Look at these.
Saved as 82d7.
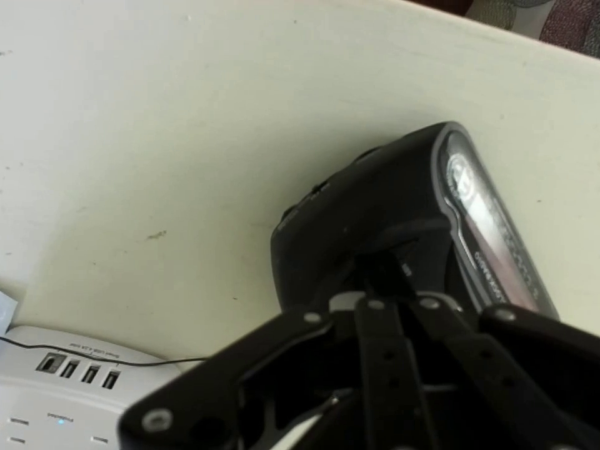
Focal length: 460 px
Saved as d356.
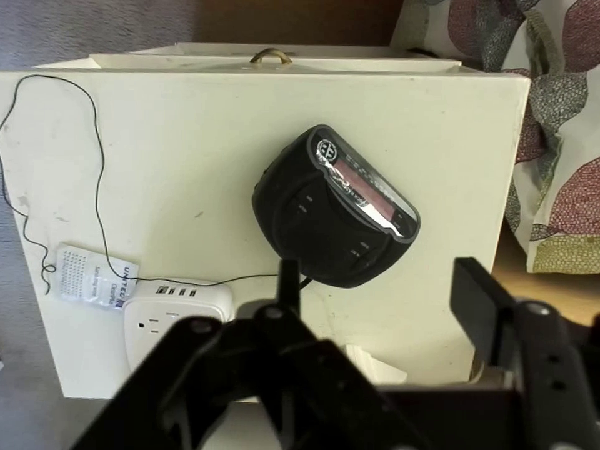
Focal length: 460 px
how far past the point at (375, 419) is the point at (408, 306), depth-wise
389 millimetres
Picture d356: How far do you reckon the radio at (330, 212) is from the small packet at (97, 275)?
248 millimetres
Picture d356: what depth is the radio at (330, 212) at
369 millimetres
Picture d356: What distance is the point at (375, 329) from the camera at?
478 millimetres
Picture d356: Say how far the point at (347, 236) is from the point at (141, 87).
211 millimetres
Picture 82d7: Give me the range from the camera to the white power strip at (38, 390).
208 millimetres
